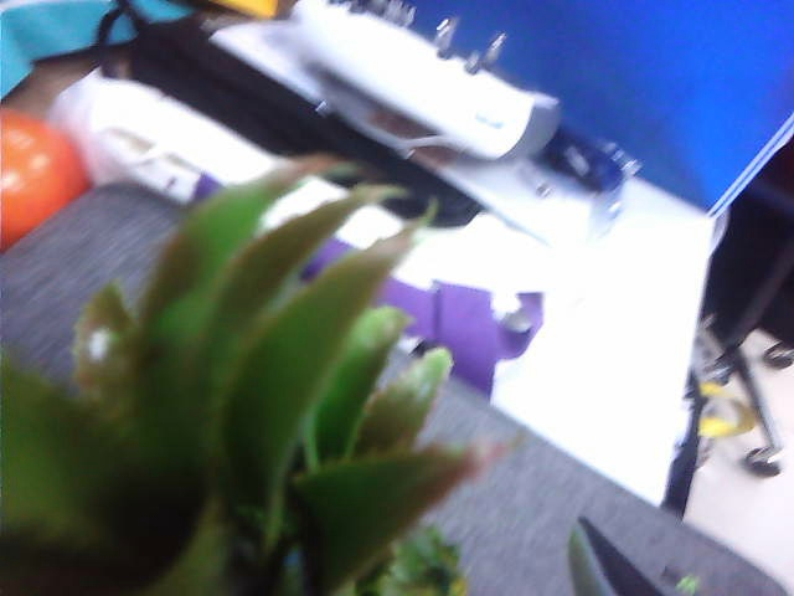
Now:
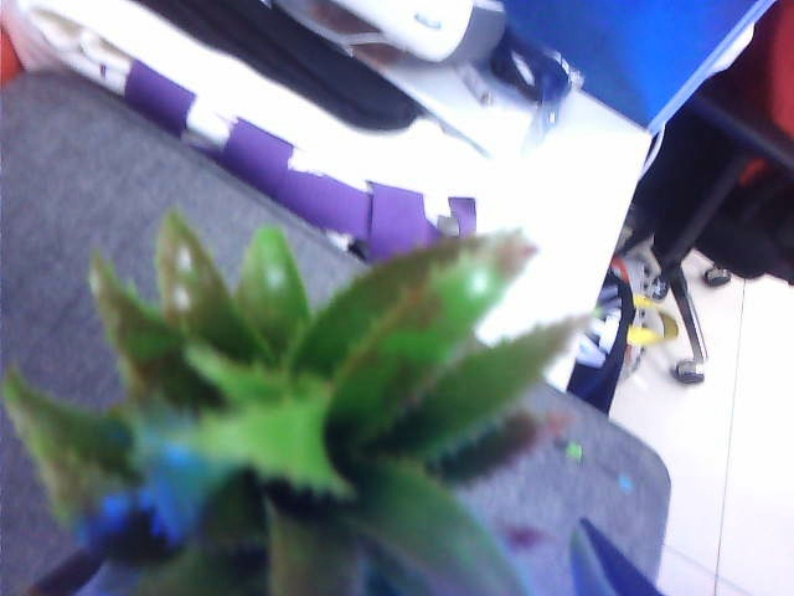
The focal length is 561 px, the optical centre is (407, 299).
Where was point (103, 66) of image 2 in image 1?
[171, 180]
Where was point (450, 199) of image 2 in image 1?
[518, 295]
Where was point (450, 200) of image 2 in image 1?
[518, 296]
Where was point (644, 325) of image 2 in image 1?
[710, 413]
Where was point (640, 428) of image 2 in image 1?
[716, 527]
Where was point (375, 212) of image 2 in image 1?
[444, 312]
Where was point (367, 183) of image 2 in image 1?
[433, 282]
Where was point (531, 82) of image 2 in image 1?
[586, 172]
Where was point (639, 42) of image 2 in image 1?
[695, 128]
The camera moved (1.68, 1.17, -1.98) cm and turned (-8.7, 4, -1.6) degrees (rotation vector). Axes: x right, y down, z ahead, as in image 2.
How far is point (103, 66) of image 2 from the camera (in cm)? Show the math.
Match in image 1: (171, 180)
Lens distortion: small
Corrected for the turn = (171, 180) rotated by (8.7, -4, 1.6) degrees = (116, 74)
Disparity in x = 116 − 103 = 13 px
Pixels from centre = 116 − 407 = -291 px
Depth = (focal length × move right − pixels from centre × move ahead) / disparity = (561 × 1.68 − (-291) × (-1.98)) / 13 = (942.48 − 576.18) / 13 = 366.3 / 13 = 28.2 cm
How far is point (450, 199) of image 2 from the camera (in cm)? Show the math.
Match in image 1: (518, 295)
Lens distortion: small
Corrected for the turn = (518, 295) rotated by (8.7, -4, 1.6) degrees = (480, 212)
Disparity in x = 480 − 450 = 30 px
Pixels from centre = 480 − 407 = 73 px
Depth = (focal length × move right − pixels from centre × move ahead) / disparity = (561 × 1.68 − 73 × (-1.98)) / 30 = (942.48 − (-144.54)) / 30 = 1087.02 / 30 = 36.2 cm
